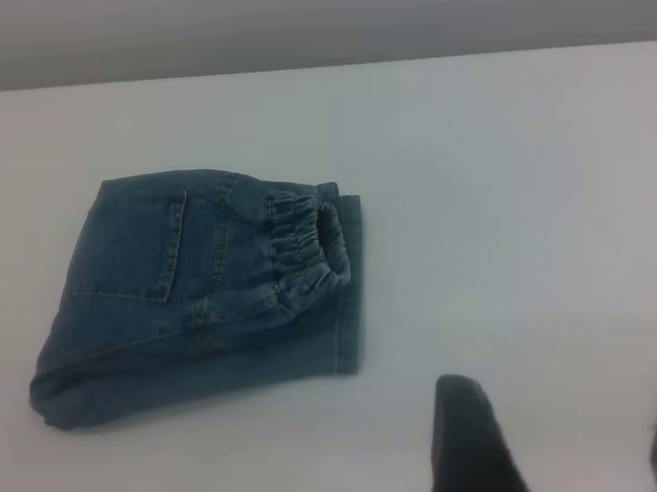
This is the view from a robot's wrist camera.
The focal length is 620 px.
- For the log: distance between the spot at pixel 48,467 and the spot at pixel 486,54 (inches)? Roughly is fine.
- 23 inches
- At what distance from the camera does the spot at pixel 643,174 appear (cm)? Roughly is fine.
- 55 centimetres
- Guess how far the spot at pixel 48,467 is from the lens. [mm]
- 472 millimetres
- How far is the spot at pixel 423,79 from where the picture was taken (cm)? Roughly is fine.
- 69 centimetres
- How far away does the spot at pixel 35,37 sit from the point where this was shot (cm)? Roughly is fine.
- 84 centimetres
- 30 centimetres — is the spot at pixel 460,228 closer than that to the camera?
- no
